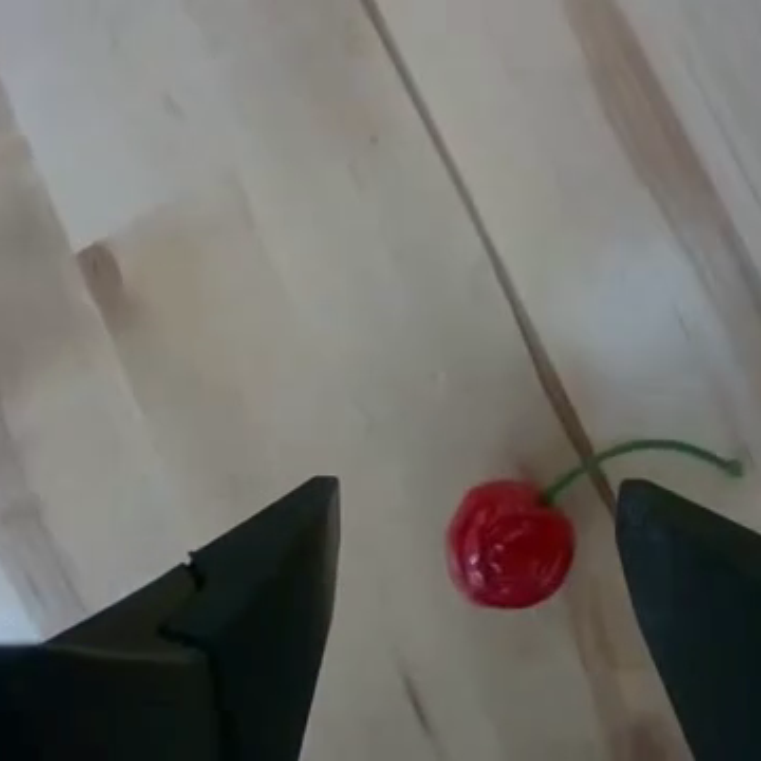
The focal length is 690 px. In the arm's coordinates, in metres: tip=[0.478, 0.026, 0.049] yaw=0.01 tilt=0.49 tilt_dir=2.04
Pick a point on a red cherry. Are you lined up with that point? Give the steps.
Red cherry: at (508, 544)
Spot straight below the gripper: (509, 489)
Offset right in the picture ≈ 0.001 m
Offset up in the picture ≈ -0.011 m
Picture right, in the arm's axes = (cos(yaw), sin(yaw)) = (cos(0.01), sin(0.01)) = (1.000, 0.010)
Picture up, in the arm's axes = (-sin(yaw), cos(yaw)) = (-0.010, 1.000)
Move = offset right × picture right + offset up × picture up = 0.001 × (1.000, 0.010) + (-0.011) × (-0.010, 1.000) = (0.001, -0.011) m
New position = tip + move = (0.478, 0.026) + (0.001, -0.011) = (0.479, 0.015) m
Length of the move = √(0.001² + (-0.011)²) = 0.011 m
Lined up (within 0.02 m)? 0.011 < 0.02, so yes
